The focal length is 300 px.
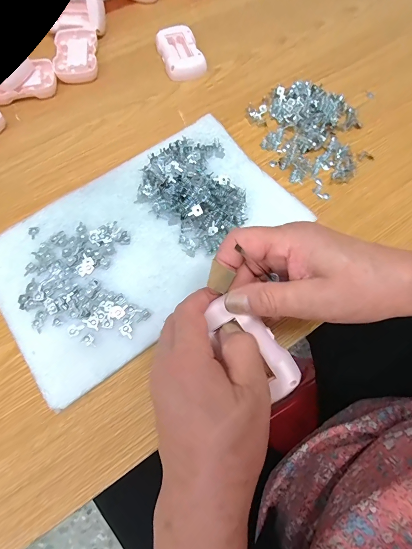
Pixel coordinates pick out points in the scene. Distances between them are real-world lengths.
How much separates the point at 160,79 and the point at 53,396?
0.404m

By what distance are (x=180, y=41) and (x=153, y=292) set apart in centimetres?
36.5

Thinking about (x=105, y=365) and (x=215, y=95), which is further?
(x=215, y=95)

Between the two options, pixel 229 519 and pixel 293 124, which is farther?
pixel 293 124

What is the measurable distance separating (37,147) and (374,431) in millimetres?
485

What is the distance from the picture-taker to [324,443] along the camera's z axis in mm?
324

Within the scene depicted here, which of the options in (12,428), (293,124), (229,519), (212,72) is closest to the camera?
(229,519)

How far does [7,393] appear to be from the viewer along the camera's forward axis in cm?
26.9

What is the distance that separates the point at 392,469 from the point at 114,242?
12.46 inches

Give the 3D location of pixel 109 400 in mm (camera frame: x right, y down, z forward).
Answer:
(-85, 110, 265)

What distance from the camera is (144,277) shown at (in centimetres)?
30.0

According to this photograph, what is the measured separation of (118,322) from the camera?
0.280 m

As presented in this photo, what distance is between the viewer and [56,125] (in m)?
0.375

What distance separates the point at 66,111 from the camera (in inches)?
15.09

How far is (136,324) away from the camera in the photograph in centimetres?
28.0

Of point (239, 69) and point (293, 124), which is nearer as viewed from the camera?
point (293, 124)

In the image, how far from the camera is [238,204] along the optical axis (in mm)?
318

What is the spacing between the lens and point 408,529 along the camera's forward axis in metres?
0.200

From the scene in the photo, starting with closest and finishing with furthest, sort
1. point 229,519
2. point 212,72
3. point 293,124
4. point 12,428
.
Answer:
point 229,519 < point 12,428 < point 293,124 < point 212,72

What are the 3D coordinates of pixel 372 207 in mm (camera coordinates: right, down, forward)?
(187, -76, 341)

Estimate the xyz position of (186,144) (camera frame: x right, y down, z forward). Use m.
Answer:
(-0.023, -0.149, 0.347)

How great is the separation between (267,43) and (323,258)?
0.420 m

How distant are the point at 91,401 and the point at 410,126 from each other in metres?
0.482
